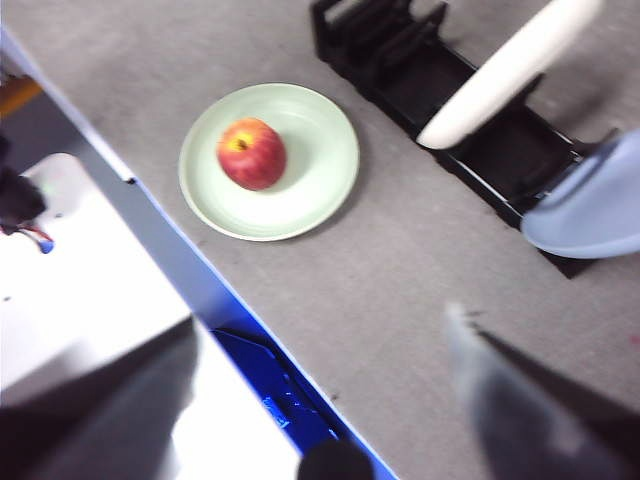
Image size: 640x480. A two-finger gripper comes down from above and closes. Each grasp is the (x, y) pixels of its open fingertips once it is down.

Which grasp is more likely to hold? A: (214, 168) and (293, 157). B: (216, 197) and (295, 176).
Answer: A

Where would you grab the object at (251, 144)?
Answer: [[214, 174], [291, 143]]

